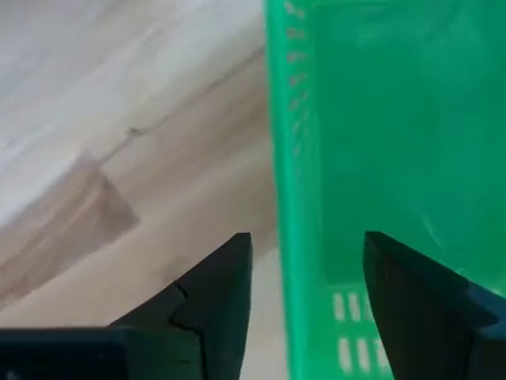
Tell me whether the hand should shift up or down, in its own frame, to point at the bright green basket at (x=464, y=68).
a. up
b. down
a. up
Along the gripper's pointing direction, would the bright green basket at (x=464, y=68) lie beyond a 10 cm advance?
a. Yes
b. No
b. No
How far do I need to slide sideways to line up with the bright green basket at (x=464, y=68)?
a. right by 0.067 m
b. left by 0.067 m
a. right by 0.067 m
